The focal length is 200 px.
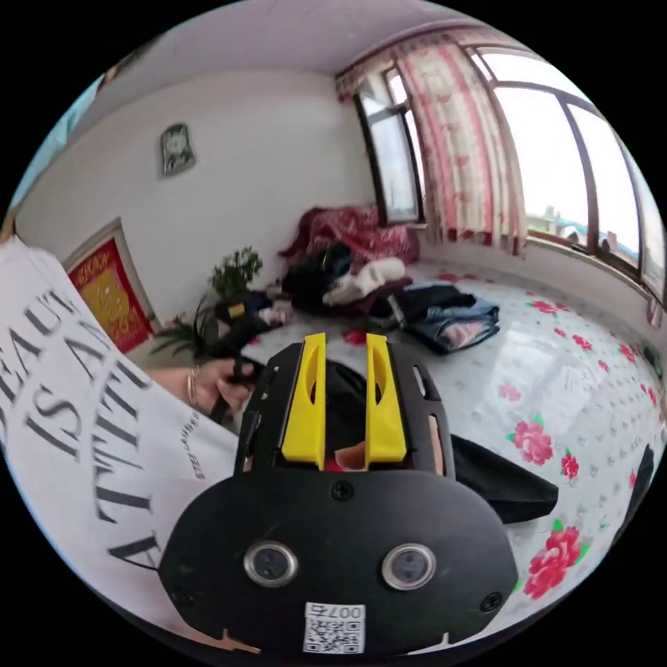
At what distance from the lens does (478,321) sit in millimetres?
606

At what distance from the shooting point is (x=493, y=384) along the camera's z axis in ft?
1.664

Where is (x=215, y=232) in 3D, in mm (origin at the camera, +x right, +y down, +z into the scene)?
(-1025, -943, 1393)

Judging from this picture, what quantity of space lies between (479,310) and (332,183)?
198.9 centimetres

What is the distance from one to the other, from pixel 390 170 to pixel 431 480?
94.35 inches

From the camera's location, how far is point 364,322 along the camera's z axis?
929mm

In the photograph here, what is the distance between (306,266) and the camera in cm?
98.6

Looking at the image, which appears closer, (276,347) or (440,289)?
(440,289)

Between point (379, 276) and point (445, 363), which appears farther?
point (379, 276)

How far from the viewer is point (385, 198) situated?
60.14 inches

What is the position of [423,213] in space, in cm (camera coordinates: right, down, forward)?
(98.2, -135.8, 172.2)

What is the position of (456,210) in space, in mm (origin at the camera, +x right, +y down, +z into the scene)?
(1090, -1133, 1297)

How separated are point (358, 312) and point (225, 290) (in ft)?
3.127

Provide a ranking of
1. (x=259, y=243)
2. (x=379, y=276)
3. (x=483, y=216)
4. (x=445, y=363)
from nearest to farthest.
(x=445, y=363)
(x=379, y=276)
(x=483, y=216)
(x=259, y=243)

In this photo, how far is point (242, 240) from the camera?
1539 mm

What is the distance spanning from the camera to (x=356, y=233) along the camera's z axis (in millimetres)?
1580

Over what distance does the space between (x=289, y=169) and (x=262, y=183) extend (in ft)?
1.042

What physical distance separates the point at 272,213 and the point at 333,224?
2.014 ft

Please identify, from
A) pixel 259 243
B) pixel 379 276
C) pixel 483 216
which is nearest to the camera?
pixel 379 276

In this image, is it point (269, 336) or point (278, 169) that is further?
point (278, 169)

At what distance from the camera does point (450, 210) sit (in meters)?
1.334

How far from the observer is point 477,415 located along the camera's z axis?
44.2 centimetres

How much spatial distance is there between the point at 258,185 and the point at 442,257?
1.893m
